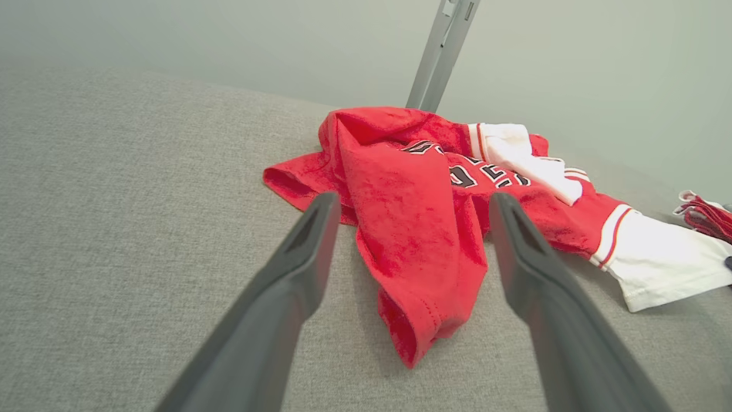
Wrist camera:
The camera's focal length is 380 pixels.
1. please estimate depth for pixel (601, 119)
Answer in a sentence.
It's roughly 34 in from the lens.
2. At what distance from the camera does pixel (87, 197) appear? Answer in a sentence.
Its depth is about 10 in.
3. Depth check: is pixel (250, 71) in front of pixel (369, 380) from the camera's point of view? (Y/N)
N.
